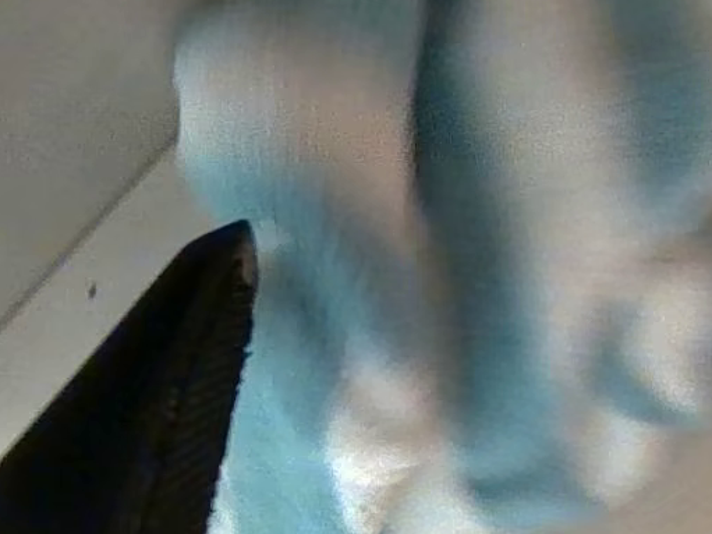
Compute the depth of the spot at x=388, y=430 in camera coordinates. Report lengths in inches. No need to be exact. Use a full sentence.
The camera's distance to the spot at x=388, y=430 comes out to 8 inches.
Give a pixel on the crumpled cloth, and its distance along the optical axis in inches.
x=503, y=195, 8 inches
